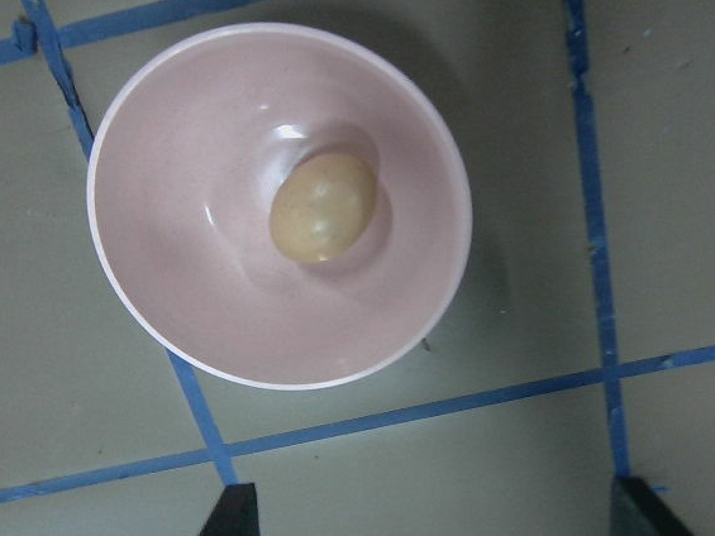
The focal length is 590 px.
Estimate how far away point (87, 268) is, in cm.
30.3
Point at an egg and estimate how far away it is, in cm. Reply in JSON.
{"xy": [323, 206], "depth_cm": 25.1}
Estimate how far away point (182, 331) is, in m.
0.256
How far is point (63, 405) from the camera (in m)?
0.335
